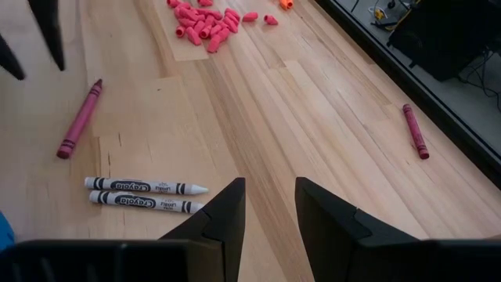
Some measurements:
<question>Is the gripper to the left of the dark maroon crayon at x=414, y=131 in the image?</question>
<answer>Yes.</answer>
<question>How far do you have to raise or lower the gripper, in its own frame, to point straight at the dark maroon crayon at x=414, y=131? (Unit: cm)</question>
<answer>down: 3.9</answer>
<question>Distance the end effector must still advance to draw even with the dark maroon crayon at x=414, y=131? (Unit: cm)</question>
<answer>19.4</answer>
